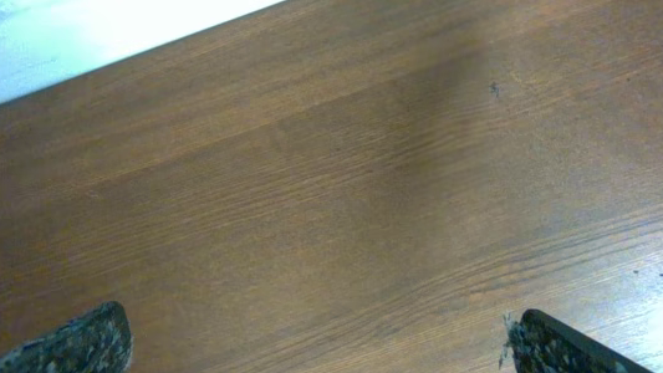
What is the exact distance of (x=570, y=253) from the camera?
44.1cm

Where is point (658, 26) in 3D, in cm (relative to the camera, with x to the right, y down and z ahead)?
(39.1, -19.1, 47.8)

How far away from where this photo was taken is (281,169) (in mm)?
481

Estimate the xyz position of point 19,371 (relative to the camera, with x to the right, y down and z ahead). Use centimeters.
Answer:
(-4.8, 2.9, 6.2)

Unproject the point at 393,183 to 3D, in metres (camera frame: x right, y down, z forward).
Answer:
(0.072, -0.004, 0.468)

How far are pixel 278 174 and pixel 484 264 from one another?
0.255 m

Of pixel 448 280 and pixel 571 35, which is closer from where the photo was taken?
pixel 448 280

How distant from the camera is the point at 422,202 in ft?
1.517

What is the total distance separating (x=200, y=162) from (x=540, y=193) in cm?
39.8

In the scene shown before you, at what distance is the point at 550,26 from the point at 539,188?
20.2 cm

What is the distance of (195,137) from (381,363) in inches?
13.37

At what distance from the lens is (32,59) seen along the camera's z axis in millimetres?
470

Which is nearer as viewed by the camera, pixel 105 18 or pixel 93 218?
pixel 105 18

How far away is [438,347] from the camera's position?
434 millimetres

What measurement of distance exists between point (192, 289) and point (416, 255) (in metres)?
0.258

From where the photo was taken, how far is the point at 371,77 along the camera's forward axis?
49.2cm

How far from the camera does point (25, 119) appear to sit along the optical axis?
0.515 m

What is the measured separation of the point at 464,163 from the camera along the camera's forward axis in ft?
1.530

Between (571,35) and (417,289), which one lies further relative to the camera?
(571,35)

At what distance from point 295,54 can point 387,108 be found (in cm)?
13.5

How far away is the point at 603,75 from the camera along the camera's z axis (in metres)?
0.472
